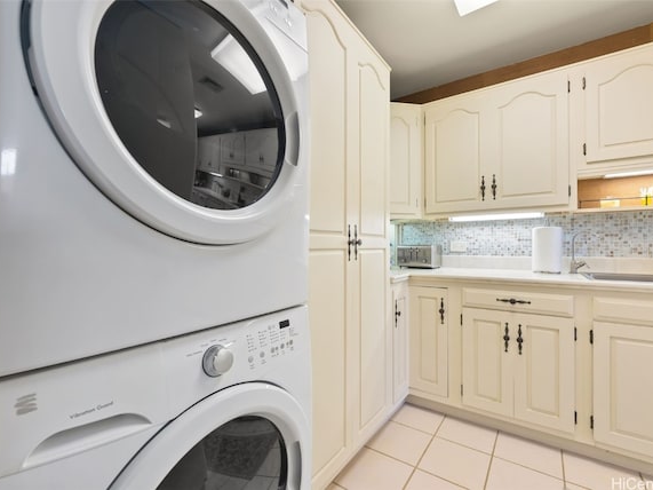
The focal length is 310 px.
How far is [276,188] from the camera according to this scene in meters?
0.71

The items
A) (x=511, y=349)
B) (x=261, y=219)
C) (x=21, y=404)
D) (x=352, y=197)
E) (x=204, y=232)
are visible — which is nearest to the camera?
(x=21, y=404)

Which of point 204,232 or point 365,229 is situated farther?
point 365,229

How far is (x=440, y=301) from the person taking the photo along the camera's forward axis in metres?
1.89

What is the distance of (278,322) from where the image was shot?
0.72 meters

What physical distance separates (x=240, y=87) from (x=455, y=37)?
1765 mm

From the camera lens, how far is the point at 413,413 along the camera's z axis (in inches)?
75.8

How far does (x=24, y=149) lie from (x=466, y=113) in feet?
7.52

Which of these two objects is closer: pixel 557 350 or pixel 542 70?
pixel 557 350

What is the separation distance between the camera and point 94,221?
43cm

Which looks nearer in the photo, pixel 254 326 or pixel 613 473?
pixel 254 326

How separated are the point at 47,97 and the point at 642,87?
7.88ft

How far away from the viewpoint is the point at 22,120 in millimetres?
378

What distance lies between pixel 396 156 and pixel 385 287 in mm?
1022

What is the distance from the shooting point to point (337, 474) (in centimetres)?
141

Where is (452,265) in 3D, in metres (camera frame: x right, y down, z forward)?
(1.00, 0.16, 2.39)

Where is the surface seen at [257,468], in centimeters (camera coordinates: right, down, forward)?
(-15, 50, 70)

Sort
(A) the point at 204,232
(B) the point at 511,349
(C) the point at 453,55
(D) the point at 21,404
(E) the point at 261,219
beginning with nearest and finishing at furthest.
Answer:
(D) the point at 21,404 → (A) the point at 204,232 → (E) the point at 261,219 → (B) the point at 511,349 → (C) the point at 453,55

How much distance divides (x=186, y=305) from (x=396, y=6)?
1849 millimetres

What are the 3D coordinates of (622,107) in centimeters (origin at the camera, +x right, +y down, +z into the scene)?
(161, -75, 159)

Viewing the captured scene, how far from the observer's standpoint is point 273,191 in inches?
27.7

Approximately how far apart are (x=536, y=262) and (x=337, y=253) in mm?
1403

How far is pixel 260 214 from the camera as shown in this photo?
644 millimetres
